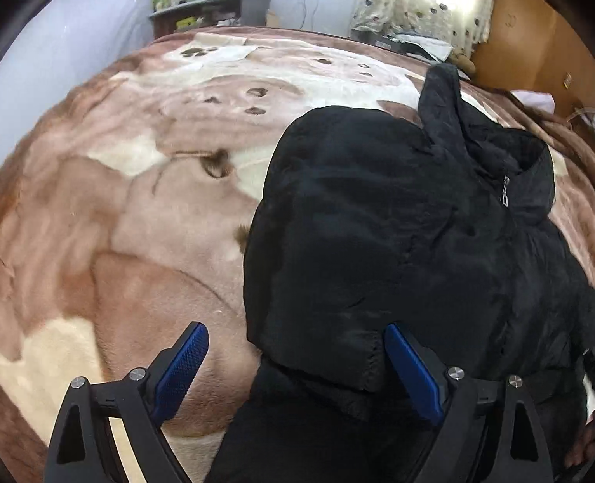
Prompt: Find the depth of the spot at pixel <122, 370>. Use mm. Just the number.
Response: 124

Prompt: For the spot at pixel <368, 309> and the spot at pixel <270, 105>, whose distance to the camera is larger?
Response: spot at pixel <270, 105>

Prompt: Which is at less depth: the spot at pixel <428, 359> or the spot at pixel <248, 312>?
Response: spot at pixel <428, 359>

